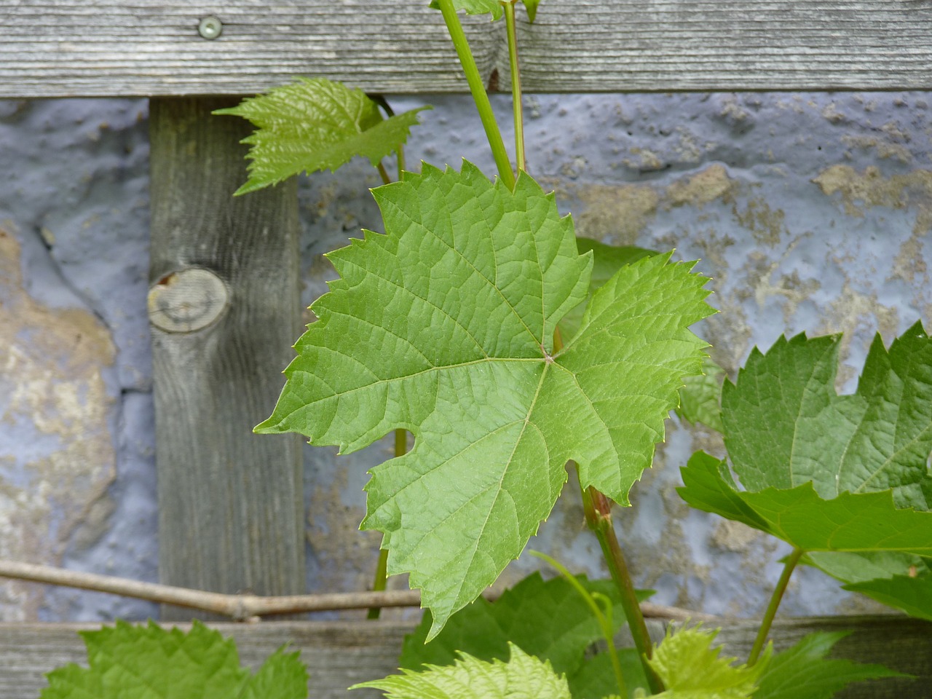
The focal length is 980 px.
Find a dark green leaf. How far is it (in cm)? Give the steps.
Position in the image: (599, 274)
Edges: (561, 332), (619, 247)
Size in pixels = √((619 - 561)² + (332 - 247)²) = 103 px
Physical size ≈ 3.5 cm
Distance from the camera = focal length × physical size / size in pixels = 980 × 3.5 / 103 = 33.3 cm
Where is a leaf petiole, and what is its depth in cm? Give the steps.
Position in the image: (774, 605)
Edges: (748, 666), (797, 547)
Size in pixels = √((797 - 748)² + (666 - 547)²) = 129 px
Physical size ≈ 3.9 cm
Distance from the camera = focal length × physical size / size in pixels = 980 × 3.9 / 129 = 29.6 cm
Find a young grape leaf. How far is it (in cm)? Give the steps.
Position in the image: (483, 371)
Edges: (383, 546), (573, 237)
Size in pixels = √((573 - 383)² + (546 - 237)²) = 363 px
Physical size ≈ 9.3 cm
Distance from the camera = focal length × physical size / size in pixels = 980 × 9.3 / 363 = 25.1 cm
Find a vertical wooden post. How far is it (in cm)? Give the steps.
Position in the image: (220, 359)
Edges: (205, 98), (235, 590)
Size in pixels = √((235 - 205)² + (590 - 98)²) = 493 px
Physical size ≈ 17.5 cm
Distance from the camera = focal length × physical size / size in pixels = 980 × 17.5 / 493 = 34.8 cm
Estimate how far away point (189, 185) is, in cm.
34.4
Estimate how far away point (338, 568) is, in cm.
37.6
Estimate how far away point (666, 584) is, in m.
0.372
